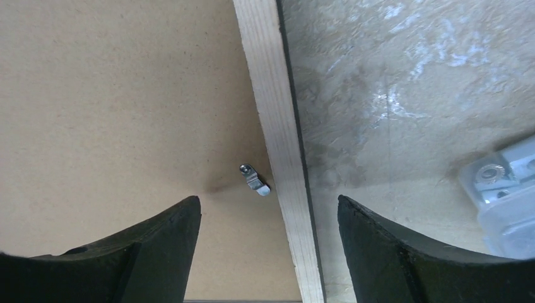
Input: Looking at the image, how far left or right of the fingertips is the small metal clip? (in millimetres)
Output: 8 mm left.
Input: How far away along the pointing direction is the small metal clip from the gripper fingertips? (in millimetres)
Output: Approx. 17 mm.
